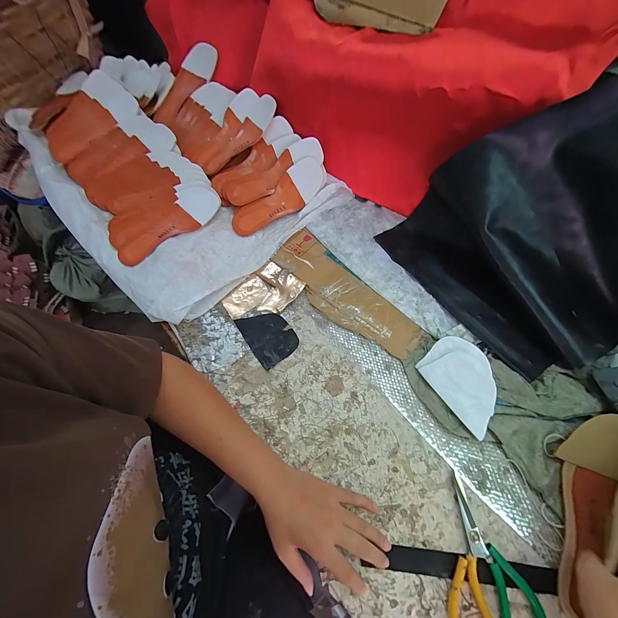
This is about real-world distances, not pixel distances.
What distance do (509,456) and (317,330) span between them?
34.1cm

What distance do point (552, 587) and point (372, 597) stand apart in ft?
0.725

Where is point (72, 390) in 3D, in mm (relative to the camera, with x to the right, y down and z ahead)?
(-210, 73, 250)

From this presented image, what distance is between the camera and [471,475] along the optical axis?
1.315 ft

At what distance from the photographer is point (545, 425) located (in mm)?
405

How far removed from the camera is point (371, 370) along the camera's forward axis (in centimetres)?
47.5

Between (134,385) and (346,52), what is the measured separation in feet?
2.112

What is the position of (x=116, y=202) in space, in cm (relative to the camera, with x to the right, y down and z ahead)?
(-44.0, -24.4, 64.0)

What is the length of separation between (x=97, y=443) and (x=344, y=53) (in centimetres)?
68.5

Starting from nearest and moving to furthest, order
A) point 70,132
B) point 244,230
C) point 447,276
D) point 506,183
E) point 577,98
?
1. point 577,98
2. point 506,183
3. point 447,276
4. point 244,230
5. point 70,132

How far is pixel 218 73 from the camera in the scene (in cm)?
79.2

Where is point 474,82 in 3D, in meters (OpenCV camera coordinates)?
(0.253, -0.345, 0.428)

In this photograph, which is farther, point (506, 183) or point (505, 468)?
point (506, 183)

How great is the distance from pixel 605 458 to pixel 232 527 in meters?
0.531

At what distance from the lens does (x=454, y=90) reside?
0.440 metres

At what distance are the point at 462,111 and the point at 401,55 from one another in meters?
0.134

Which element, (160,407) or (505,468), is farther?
(505,468)

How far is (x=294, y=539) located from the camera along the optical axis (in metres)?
0.333

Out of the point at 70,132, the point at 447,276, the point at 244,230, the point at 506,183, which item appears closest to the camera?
the point at 506,183

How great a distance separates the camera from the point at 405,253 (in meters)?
0.564

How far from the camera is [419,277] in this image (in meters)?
0.541

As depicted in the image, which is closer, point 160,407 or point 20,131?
point 160,407

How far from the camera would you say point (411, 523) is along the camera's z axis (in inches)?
14.69
